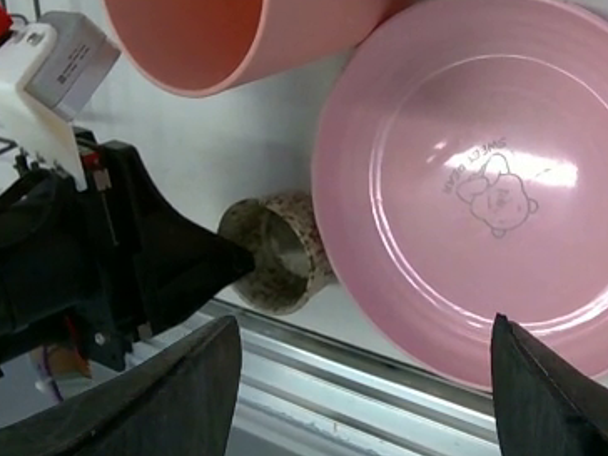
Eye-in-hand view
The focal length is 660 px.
> To get to the pink plate at [508, 167] in this view, which way must the small speckled beige cup slide, left or right?
right
> For reaching the pink plate at [508, 167], does the small speckled beige cup go up or down in the picture?
up
> With a forward move of 30 cm, do the fingertips end up short of where they'd be level with the pink plate at [508, 167]?
No.
